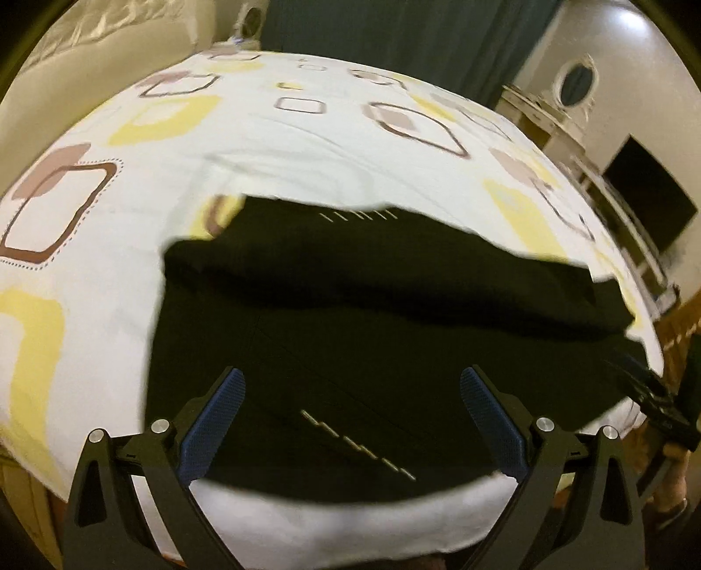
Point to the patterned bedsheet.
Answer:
(109, 272)

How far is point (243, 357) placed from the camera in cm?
18.0

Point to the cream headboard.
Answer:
[65,57]

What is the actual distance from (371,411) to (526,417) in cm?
13.3

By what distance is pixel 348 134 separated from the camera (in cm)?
44.0

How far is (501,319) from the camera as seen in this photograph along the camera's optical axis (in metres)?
0.25

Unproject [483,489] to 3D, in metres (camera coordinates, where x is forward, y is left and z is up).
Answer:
(0.173, -0.118, -0.177)

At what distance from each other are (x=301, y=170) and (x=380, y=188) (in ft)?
0.38

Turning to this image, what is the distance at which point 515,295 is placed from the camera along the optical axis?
241 mm

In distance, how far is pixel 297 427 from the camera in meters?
0.17

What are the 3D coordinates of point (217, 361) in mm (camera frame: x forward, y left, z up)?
(174, 99, -49)

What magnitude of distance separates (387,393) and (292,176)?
28.9 centimetres

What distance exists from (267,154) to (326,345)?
303mm

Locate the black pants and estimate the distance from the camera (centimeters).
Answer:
(373, 342), 21.0 centimeters

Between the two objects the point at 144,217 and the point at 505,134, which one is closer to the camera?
the point at 144,217

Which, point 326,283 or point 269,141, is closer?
point 326,283

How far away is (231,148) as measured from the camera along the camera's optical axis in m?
0.34

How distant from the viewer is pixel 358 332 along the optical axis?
0.21m

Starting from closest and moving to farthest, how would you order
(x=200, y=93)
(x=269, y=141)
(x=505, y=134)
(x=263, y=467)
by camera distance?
(x=263, y=467) < (x=269, y=141) < (x=200, y=93) < (x=505, y=134)

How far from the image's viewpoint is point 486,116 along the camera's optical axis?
3.355 feet
